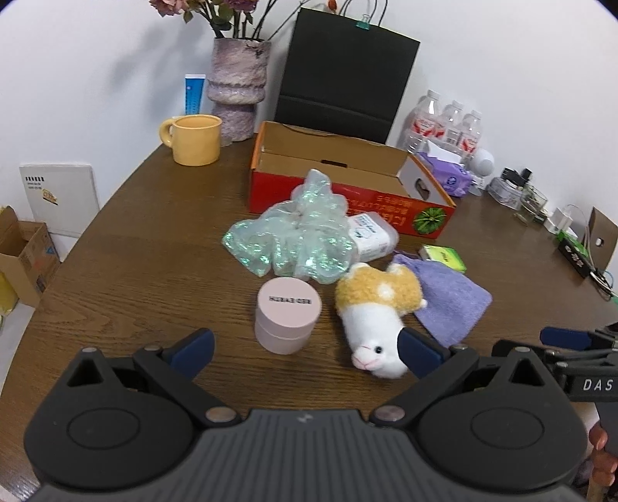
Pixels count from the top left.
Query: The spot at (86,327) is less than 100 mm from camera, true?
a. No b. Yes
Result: a
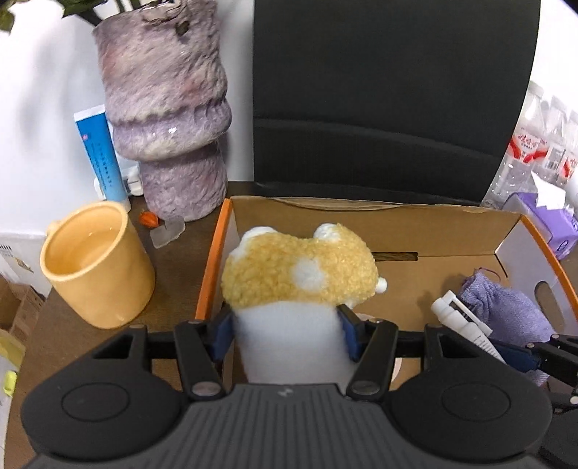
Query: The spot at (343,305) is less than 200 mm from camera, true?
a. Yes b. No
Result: a
